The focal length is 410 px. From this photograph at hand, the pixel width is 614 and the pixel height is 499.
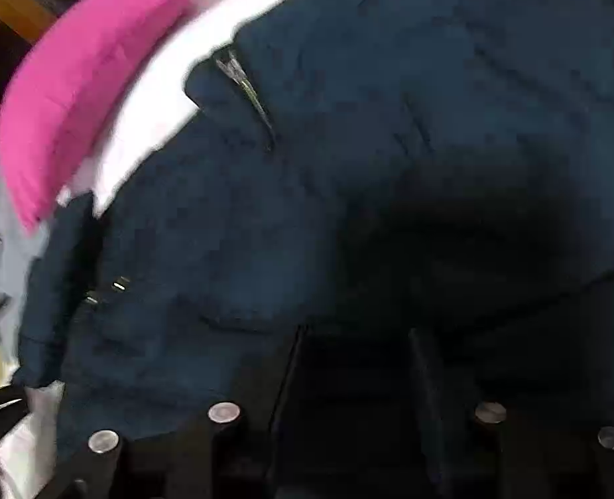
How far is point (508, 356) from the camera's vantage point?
0.103 metres

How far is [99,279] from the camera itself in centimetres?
30.6

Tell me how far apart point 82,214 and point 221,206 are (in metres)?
0.167

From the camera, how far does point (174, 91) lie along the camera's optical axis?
42.3cm

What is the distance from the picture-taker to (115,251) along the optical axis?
311mm

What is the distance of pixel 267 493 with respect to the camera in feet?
0.224

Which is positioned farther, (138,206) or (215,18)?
(215,18)

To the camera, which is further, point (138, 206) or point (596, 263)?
point (138, 206)

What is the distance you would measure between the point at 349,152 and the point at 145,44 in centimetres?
37.9

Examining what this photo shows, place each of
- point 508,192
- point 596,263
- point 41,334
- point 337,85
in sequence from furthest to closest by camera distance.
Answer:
point 41,334
point 337,85
point 508,192
point 596,263

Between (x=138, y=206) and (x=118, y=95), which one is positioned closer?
(x=138, y=206)

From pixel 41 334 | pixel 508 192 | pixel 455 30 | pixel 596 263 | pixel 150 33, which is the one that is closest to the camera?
pixel 596 263

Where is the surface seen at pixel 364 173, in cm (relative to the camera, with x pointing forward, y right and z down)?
(16.5, 2.3, -3.1)

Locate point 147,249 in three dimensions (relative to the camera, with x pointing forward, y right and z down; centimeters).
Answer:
(27.7, -11.5, 0.1)

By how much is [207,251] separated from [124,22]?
0.332 meters

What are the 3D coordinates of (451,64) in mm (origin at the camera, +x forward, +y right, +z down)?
(154, 61, -79)

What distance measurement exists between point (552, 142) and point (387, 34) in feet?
0.398

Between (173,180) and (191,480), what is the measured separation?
0.870 ft

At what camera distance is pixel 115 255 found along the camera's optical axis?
12.08 inches

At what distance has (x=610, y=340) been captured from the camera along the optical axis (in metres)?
0.084

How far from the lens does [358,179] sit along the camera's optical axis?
0.165 meters

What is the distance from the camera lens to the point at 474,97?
5.53 inches

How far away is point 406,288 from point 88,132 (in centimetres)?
47.7
